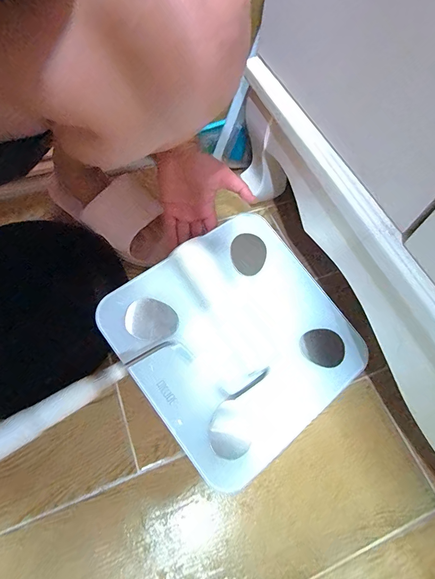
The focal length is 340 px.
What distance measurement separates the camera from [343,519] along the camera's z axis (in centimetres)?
35.8

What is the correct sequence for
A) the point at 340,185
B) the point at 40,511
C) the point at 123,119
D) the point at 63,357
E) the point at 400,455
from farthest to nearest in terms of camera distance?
the point at 63,357 > the point at 400,455 > the point at 40,511 > the point at 340,185 > the point at 123,119

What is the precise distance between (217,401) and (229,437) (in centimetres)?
4.0

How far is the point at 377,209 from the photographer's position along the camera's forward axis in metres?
0.289

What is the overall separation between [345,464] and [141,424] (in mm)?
240

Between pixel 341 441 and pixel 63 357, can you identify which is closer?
pixel 341 441

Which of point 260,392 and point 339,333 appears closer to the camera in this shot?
point 260,392

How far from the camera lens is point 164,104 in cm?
20.1

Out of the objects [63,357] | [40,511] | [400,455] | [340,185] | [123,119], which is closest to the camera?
[123,119]

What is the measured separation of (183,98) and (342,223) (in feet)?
0.660

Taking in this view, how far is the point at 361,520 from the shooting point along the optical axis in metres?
0.357

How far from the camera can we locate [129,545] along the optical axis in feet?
1.114

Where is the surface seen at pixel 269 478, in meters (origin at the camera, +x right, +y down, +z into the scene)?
(0.058, 0.210, 0.371)

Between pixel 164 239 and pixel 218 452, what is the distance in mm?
292

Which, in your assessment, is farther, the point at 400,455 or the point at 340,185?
the point at 400,455

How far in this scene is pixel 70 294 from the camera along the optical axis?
1.634 feet

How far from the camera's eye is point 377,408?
1.364ft

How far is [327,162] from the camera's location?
31.9 cm

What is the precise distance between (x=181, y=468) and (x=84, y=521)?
0.107 meters

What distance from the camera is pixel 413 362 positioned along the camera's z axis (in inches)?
11.87

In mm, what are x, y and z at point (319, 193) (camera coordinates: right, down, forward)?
(108, -101, 353)

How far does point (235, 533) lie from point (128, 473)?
0.129 metres

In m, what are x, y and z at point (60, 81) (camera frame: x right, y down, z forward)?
(-0.086, -0.114, 0.185)
